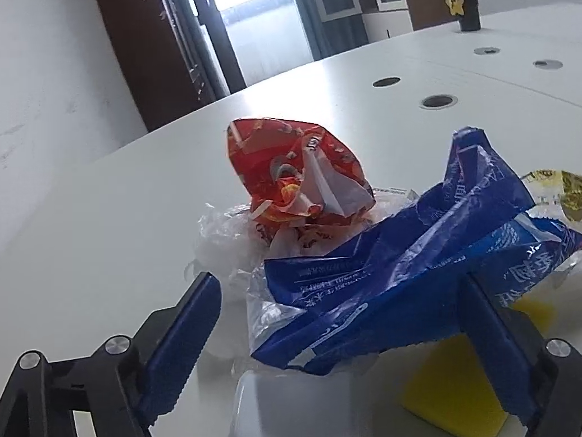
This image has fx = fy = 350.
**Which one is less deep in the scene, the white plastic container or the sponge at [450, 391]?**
The white plastic container

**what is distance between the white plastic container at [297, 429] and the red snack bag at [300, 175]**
5 in

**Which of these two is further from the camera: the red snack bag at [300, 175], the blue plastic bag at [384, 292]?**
The red snack bag

